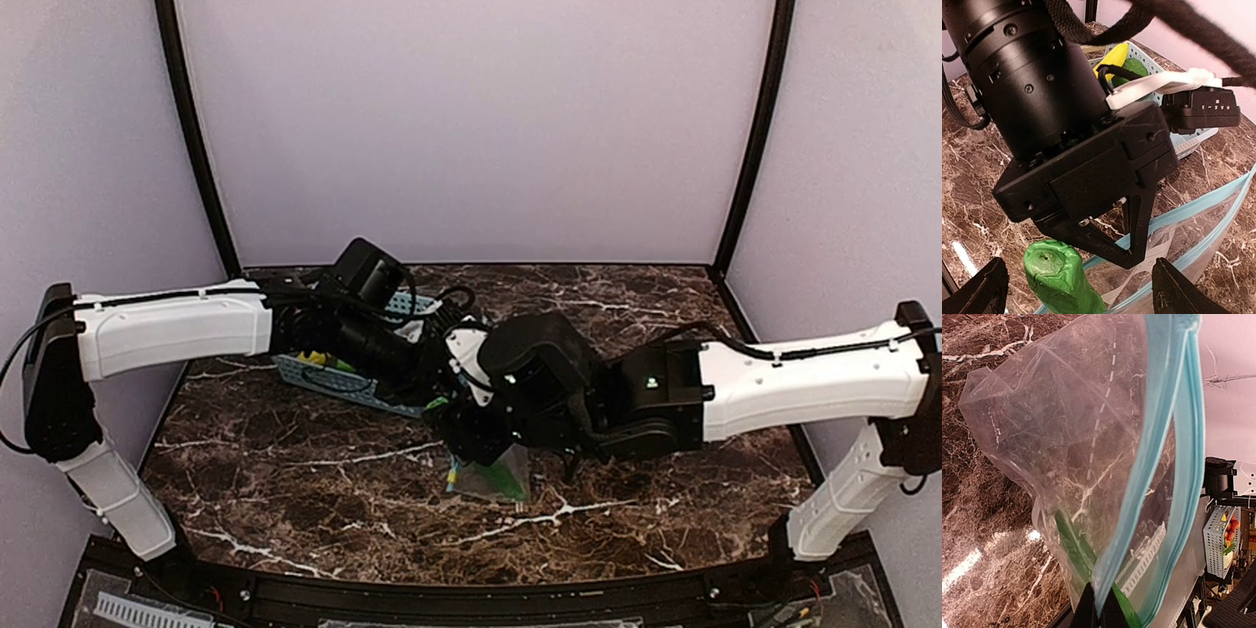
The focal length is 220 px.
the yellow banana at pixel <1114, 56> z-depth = 40.7 centimeters
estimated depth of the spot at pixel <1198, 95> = 11.1 centimeters
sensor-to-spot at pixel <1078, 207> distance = 7.5 centimeters
